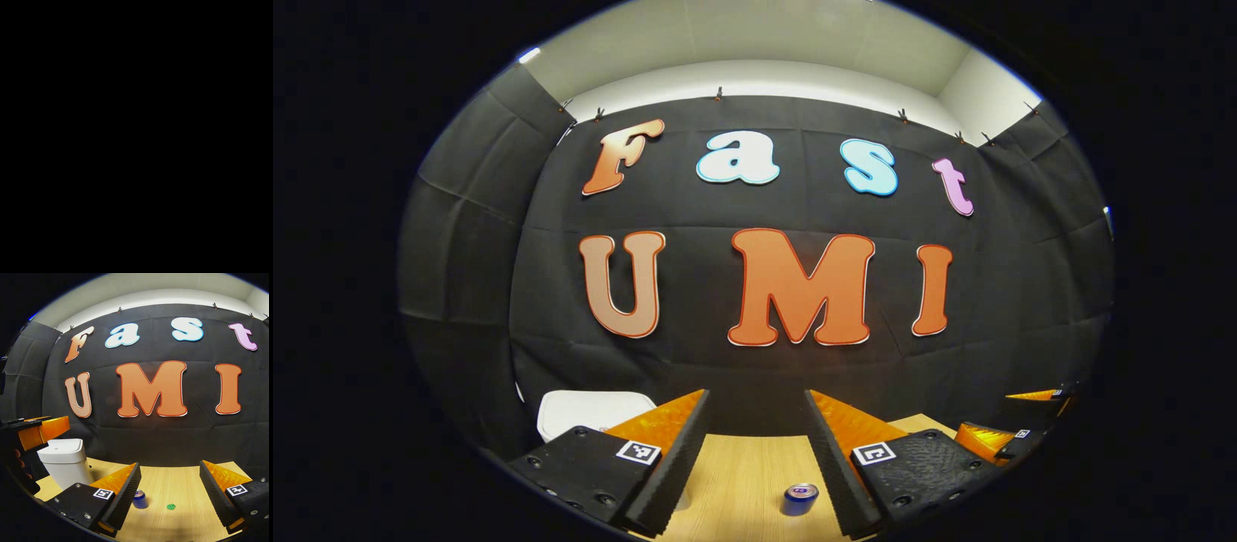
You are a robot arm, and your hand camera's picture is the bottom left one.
From the camera's point of view, is the light wooden table @ (187, 486) or the blue pop can @ (139, 498) farther away? Use a full sentence.
Of the blue pop can @ (139, 498) and the light wooden table @ (187, 486), the camera is farther from the light wooden table.
Judging from the image, how far is the blue pop can @ (139, 498) from pixel (127, 401)? Use a full sentence.
The straight-line distance between the blue pop can @ (139, 498) and pixel (127, 401) is 49.9 centimeters.
distance from camera to pixel (127, 401)? Use a full sentence.
From the viewpoint of this photo, pixel (127, 401) is 61.4 centimeters away.
Please determine how far apart the light wooden table @ (187, 486) and pixel (123, 422) are. Use a full sentence.
The Euclidean distance from the light wooden table @ (187, 486) to pixel (123, 422) measures 50.1 centimeters.
Report the depth value at pixel (152, 364). Tell me briefly.
Along the camera's viewing axis, pixel (152, 364) is 55.3 centimeters out.
If I'm looking through this camera, how far away is pixel (209, 324)? Use a full sentence.
Seen from the camera, pixel (209, 324) lies at a depth of 42.1 centimeters.
Depth of pixel (141, 336) from the viewer? Use a full sentence.
The estimated depth of pixel (141, 336) from the camera is 57.1 centimeters.
